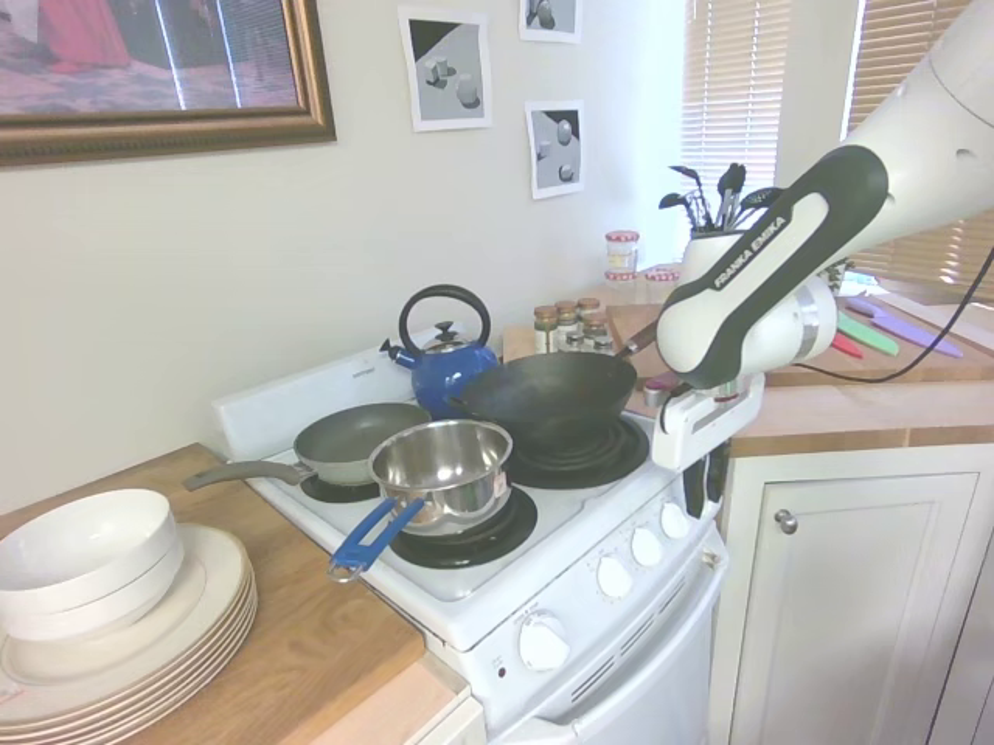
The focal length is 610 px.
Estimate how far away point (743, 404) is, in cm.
75.5
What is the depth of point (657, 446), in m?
0.685
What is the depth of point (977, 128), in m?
0.376
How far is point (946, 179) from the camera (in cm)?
39.8
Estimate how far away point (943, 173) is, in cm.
39.6
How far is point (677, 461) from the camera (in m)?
0.675
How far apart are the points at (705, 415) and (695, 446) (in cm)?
3.9
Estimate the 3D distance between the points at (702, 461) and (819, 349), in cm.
20.1
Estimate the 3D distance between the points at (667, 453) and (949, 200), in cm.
35.8
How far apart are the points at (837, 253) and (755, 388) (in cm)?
34.3
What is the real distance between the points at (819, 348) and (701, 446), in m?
0.175
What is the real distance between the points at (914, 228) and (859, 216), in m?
0.047
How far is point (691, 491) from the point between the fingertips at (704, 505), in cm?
3.9
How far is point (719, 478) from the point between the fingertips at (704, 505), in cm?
4.1
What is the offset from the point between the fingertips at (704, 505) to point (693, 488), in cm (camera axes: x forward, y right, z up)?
-2.7, -2.3, 2.7
